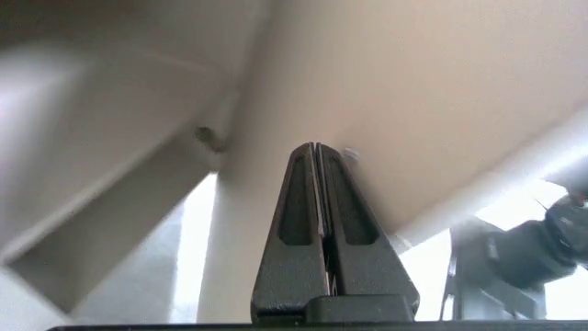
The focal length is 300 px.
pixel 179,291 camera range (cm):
64
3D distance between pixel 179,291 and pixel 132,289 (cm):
9
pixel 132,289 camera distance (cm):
61
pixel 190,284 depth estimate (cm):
66
